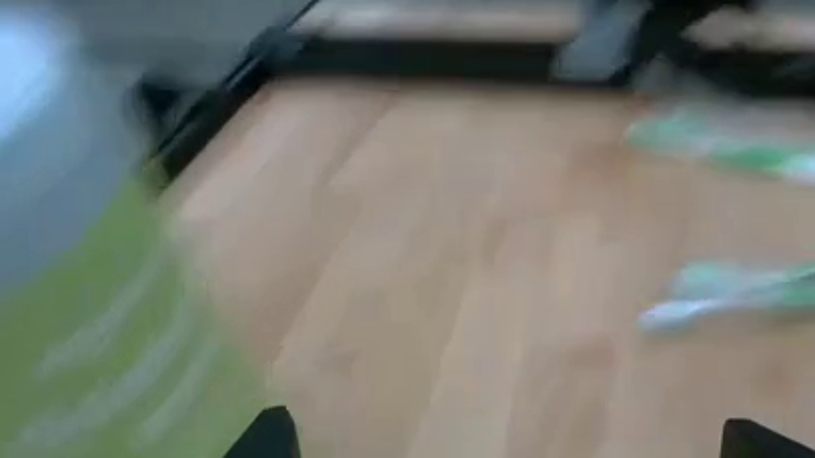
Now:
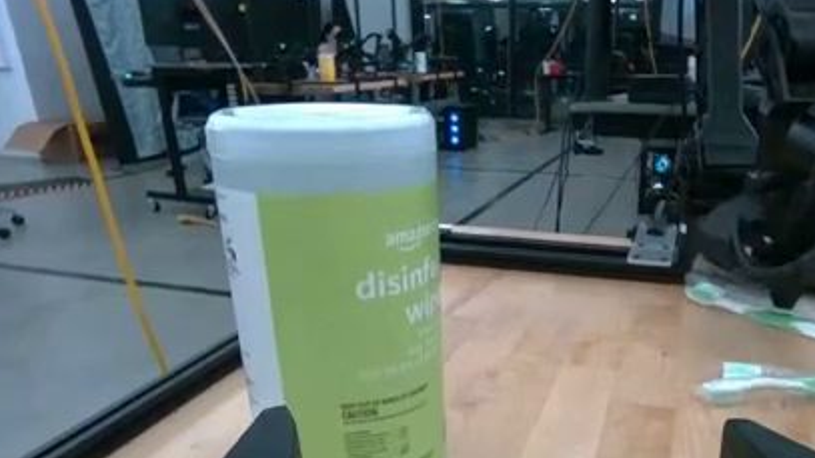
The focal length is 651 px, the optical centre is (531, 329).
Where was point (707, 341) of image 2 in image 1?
[663, 210]
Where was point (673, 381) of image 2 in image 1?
[614, 287]
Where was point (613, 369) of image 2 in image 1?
[537, 270]
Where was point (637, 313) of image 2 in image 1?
[574, 160]
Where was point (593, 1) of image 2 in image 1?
out of view
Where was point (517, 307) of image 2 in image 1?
[417, 160]
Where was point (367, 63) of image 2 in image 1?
out of view
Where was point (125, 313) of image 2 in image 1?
hidden
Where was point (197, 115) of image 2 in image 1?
out of view
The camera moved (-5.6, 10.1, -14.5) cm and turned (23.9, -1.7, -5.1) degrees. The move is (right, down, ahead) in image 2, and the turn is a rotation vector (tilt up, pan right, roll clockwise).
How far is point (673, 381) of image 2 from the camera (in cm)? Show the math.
In image 1: (614, 287)
Lens distortion: small
Corrected for the turn = (614, 287) rotated by (-23.9, 1.7, 5.1) degrees = (631, 578)
Shift in y = 578 - 381 = 197 px
Pixels from centre = 578 - 329 = 249 px
Depth = (focal length * move down - pixels from centre * move ahead) / shift = (651 * 10.1 - 249 * (-14.5)) / 197 = (6575.1 - (-3610.5)) / 197 = 10185.6 / 197 = 51.7 cm
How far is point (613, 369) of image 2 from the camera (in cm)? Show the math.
In image 1: (537, 270)
Lens distortion: small
Corrected for the turn = (537, 270) rotated by (-23.9, 1.7, 5.1) degrees = (550, 551)
Shift in y = 551 - 369 = 182 px
Pixels from centre = 551 - 329 = 222 px
Depth = (focal length * move down - pixels from centre * move ahead) / shift = (651 * 10.1 - 222 * (-14.5)) / 182 = (6575.1 - (-3219)) / 182 = 9794.1 / 182 = 53.8 cm
